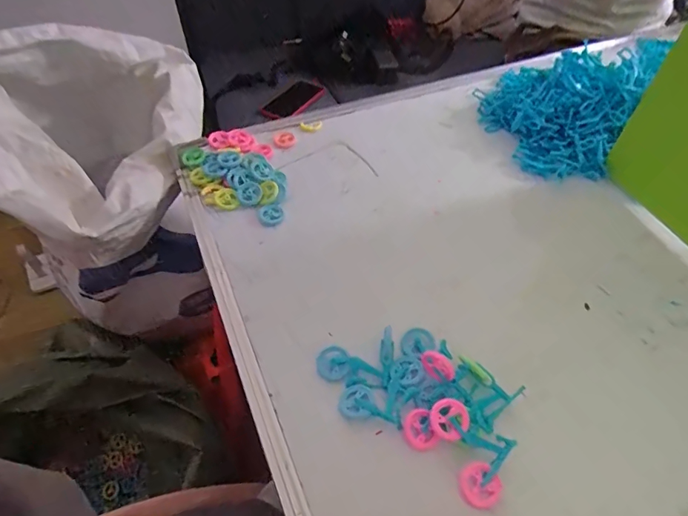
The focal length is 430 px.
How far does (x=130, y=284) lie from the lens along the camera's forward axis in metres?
0.68

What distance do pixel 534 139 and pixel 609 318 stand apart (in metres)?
0.26

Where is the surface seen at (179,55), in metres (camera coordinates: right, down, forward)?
(-0.276, -0.338, 0.723)

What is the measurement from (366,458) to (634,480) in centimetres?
20.4

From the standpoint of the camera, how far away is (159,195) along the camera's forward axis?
52.0 centimetres

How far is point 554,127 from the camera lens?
561mm

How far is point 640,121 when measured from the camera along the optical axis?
19.41 inches

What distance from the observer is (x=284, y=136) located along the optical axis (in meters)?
0.58

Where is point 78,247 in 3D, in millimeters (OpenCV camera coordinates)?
(-292, -11, 476)

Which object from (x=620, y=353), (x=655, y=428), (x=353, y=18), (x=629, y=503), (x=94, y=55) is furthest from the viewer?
(x=353, y=18)

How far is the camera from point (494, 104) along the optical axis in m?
0.62

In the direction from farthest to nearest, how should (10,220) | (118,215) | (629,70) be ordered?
(10,220) > (629,70) > (118,215)

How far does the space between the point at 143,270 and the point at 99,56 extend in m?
0.33

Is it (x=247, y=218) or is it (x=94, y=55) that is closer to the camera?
(x=247, y=218)

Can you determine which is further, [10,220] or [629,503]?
[10,220]

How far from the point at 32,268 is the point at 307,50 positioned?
867 mm

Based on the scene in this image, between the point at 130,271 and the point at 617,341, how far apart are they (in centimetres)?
64.5

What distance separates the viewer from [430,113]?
2.077 ft

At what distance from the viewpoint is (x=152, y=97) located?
0.75 meters

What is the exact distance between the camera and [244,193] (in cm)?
50.2

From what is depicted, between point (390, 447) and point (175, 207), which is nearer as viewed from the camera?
point (390, 447)

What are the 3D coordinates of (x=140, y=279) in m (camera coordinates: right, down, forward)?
(-0.319, 0.034, 0.677)

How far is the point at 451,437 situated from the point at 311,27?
926mm
